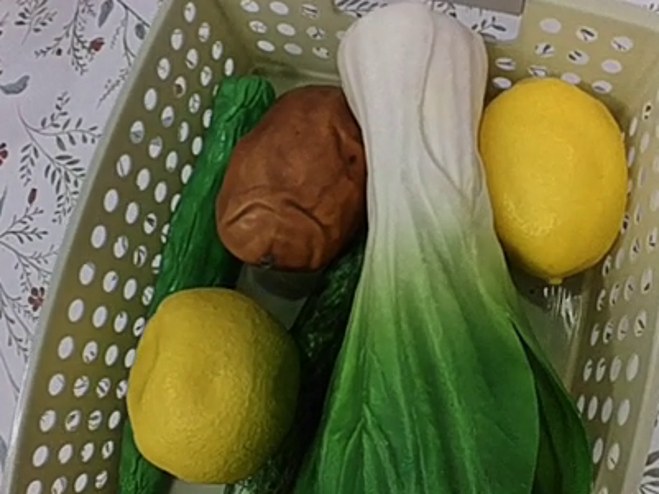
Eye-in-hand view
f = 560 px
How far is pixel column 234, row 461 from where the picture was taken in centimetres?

~17.8 centimeters

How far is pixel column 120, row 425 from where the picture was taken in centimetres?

~23.2 centimeters

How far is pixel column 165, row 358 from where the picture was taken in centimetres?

~17.8 centimeters

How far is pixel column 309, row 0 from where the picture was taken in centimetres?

~21.8 centimeters

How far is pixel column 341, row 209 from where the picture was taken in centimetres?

~21.3 centimeters

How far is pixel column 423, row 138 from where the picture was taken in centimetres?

~18.9 centimeters

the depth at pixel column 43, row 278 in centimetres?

~28.5 centimeters

